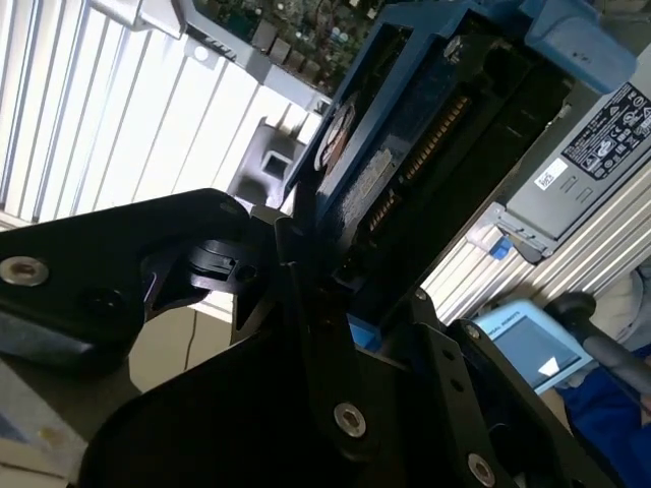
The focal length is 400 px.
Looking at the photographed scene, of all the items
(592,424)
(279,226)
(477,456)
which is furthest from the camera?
(592,424)

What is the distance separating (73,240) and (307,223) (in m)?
0.071

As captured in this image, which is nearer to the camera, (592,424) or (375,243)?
(375,243)

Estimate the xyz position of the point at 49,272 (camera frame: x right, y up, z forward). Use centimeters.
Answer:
(-4.7, -0.5, 6.8)

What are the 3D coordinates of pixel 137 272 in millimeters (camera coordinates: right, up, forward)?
(-36, -6, 77)

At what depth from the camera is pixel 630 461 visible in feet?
2.866

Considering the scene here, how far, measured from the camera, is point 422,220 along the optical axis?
10.5cm

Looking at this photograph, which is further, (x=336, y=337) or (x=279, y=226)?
(x=279, y=226)

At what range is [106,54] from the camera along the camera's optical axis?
1.378ft

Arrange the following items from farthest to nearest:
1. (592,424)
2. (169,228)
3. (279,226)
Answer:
(592,424) → (279,226) → (169,228)

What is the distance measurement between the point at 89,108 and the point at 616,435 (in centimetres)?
117.9

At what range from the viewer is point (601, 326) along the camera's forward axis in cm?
82.4

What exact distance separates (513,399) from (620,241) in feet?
2.009

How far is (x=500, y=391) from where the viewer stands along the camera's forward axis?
0.101 m

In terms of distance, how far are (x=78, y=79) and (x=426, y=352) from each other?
0.489 metres

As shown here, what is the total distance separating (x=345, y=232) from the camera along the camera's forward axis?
4.57 inches

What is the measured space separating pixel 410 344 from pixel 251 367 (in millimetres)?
46

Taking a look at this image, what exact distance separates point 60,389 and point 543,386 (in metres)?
0.780

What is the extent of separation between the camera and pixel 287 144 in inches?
18.36

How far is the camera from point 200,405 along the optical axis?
66 mm

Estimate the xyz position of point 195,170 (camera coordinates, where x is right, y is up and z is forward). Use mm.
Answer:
(-156, 87, 491)

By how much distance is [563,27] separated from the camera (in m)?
0.078

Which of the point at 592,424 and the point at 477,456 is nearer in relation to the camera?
the point at 477,456
